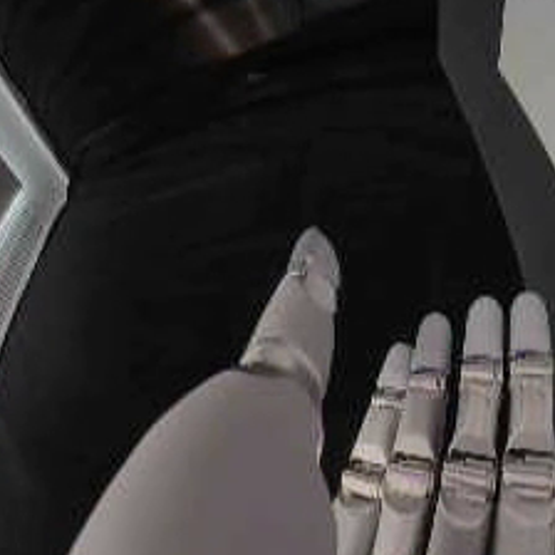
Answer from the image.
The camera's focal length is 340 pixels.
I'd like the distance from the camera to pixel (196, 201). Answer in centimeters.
110.6 centimeters.
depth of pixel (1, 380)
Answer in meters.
1.065 meters.
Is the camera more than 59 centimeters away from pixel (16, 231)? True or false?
True.
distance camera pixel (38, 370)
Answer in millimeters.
998 millimeters.
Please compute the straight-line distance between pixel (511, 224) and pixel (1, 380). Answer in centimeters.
157.7 centimeters.
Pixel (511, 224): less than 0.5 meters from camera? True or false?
True.
